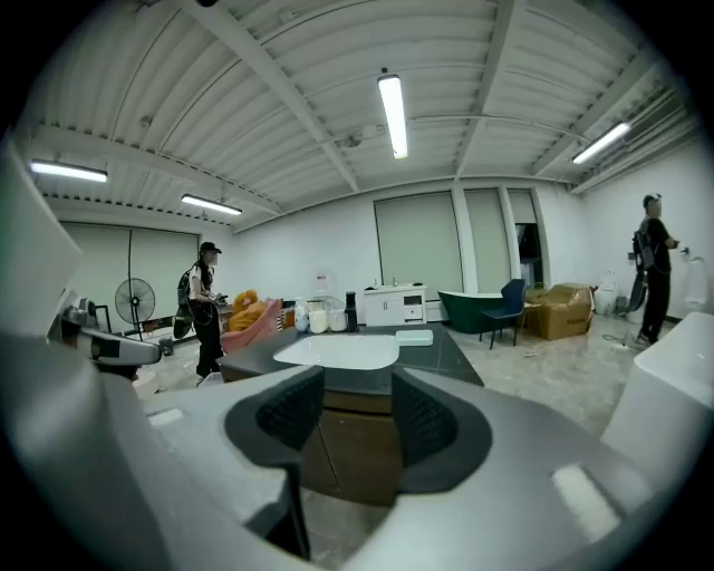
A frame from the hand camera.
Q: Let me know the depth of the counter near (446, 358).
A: I'd estimate 1.3 feet.
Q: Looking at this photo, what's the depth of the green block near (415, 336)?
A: I'd say 1.8 feet.
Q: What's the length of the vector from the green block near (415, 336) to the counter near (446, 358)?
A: Around 0.5 feet.
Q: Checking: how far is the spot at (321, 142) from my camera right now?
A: About 5.5 feet from the camera.
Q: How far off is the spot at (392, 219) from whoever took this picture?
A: The depth is 10.7 feet.
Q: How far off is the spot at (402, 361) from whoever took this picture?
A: Roughly 1.4 feet from the viewpoint.
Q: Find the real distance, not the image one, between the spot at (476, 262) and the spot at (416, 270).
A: Close to 3.9 feet.
